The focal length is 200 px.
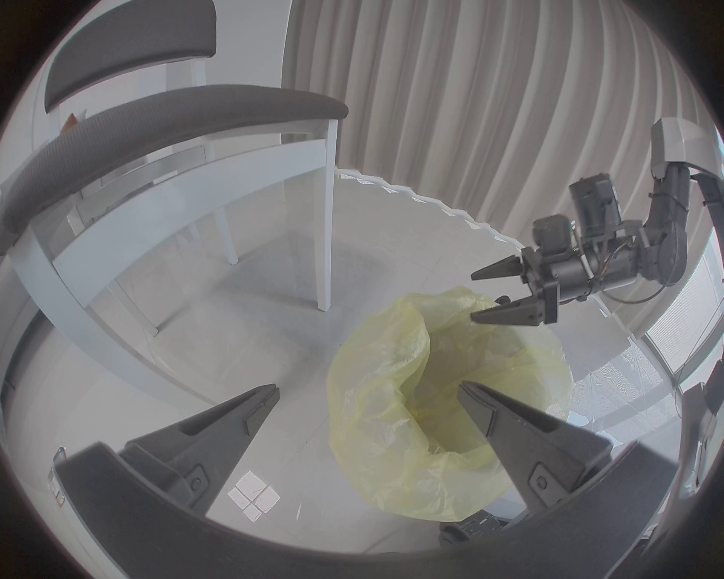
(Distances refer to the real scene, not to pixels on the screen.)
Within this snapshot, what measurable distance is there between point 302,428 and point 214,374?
22.8 centimetres

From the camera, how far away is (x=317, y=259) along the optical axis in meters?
0.39

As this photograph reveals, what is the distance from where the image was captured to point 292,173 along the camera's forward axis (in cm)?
20.3

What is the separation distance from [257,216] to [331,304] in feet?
2.04

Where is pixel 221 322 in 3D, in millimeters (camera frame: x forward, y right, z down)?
(434, -365, 82)

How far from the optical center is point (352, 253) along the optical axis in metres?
0.70

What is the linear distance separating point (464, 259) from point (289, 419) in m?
0.84

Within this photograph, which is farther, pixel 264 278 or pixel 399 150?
pixel 399 150

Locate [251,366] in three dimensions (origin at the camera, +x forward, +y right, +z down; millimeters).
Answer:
(378, -243, 167)

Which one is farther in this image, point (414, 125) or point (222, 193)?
point (414, 125)

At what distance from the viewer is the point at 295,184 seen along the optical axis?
3.774 feet

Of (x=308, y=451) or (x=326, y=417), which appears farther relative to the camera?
(x=326, y=417)

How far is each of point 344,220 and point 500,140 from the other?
0.97 metres

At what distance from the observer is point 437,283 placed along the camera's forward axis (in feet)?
2.14

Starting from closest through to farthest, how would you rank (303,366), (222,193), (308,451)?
1. (222,193)
2. (308,451)
3. (303,366)

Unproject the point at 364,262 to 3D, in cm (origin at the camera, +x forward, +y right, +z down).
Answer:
(67.4, 0.8, -9.8)

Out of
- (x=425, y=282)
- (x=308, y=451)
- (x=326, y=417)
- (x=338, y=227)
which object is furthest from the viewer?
(x=338, y=227)

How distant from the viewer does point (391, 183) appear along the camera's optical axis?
1.26 m

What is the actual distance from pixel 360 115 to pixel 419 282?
1326 millimetres

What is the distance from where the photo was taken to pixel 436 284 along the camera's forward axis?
2.125ft

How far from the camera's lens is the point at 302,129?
0.749ft

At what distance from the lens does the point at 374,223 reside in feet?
2.91

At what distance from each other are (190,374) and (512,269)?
64.1 cm
